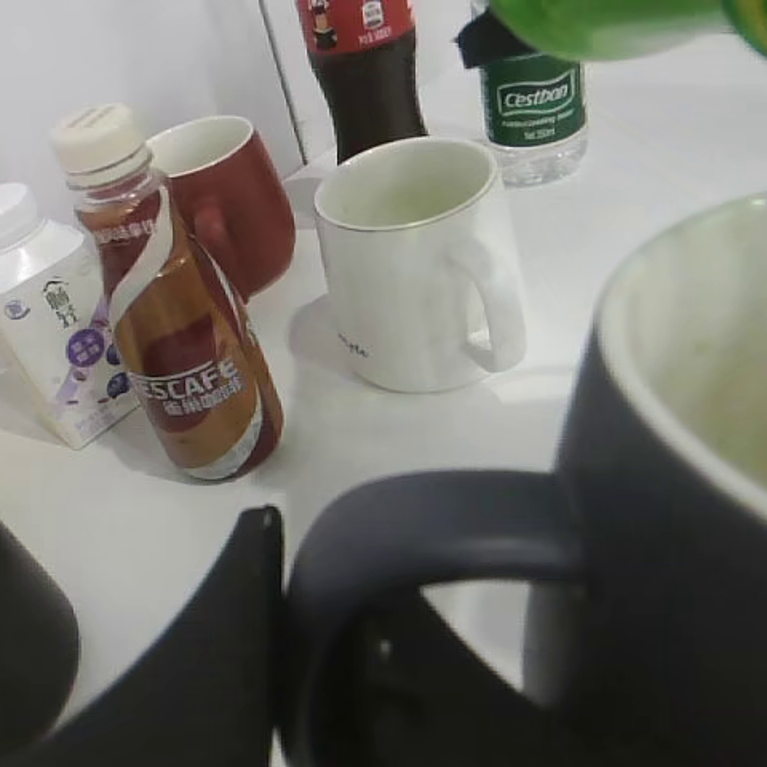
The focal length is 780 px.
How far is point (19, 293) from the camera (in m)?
0.35
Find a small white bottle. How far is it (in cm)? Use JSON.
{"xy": [40, 321], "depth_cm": 36.3}
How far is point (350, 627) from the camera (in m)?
0.08
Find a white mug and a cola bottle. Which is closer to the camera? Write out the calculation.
White mug: at (422, 262), depth ≈ 32.1 cm
Cola bottle: at (365, 64), depth ≈ 42.9 cm
Depths: 32.1 < 42.9
Closer: white mug
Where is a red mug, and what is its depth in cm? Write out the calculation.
Position in the image: (229, 198)
Edge pixels: (188, 121), (280, 277)
Size in pixels = √((280 - 188)² + (277 - 121)²) = 181 px
True size ≈ 11.0 cm
Distance from the camera = focal length × true size / size in pixels = 780 × 11.0 / 181 = 47.4 cm
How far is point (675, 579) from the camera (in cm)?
7.0
